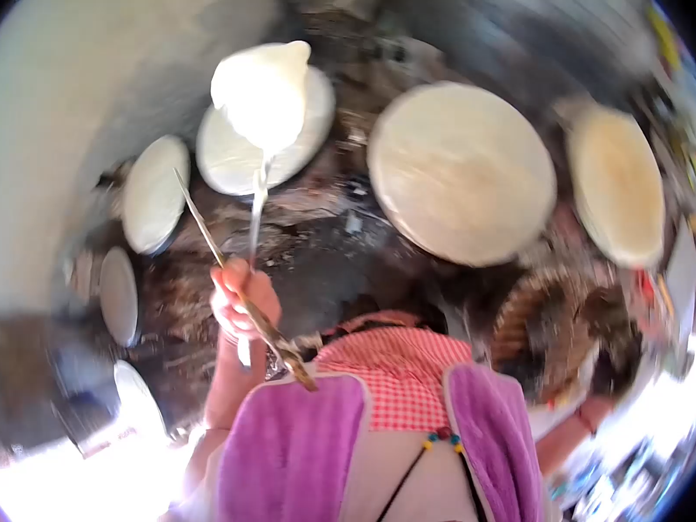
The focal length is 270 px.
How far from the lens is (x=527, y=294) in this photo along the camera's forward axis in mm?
519

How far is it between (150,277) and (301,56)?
0.979 m

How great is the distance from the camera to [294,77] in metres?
0.154

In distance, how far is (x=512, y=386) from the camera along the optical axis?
0.862ft

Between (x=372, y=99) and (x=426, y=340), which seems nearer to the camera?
(x=426, y=340)

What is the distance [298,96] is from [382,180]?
1.162 ft

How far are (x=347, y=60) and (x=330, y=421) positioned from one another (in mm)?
1476

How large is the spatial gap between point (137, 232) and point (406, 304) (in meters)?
1.167

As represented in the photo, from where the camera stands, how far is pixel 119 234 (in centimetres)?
96.8

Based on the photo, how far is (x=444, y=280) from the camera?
1115 mm

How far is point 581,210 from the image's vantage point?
40.7 cm

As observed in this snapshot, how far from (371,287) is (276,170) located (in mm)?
886

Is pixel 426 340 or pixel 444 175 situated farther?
pixel 444 175

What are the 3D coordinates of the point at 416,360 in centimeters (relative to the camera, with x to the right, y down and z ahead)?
(9.0, 13.0, 32.5)

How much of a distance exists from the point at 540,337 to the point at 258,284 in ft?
2.040

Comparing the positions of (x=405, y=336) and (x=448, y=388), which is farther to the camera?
(x=405, y=336)

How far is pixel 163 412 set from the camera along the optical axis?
2.827ft

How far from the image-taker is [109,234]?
0.946 m

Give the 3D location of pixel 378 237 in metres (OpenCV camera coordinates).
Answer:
(0.150, -0.115, 1.313)

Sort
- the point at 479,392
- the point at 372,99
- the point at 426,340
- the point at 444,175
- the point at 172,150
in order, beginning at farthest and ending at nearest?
1. the point at 372,99
2. the point at 172,150
3. the point at 444,175
4. the point at 426,340
5. the point at 479,392

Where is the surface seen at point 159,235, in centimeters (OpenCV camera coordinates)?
(-57.6, -7.8, 66.8)

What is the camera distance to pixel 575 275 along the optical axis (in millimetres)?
490

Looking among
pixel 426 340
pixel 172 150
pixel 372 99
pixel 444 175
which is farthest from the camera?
pixel 372 99
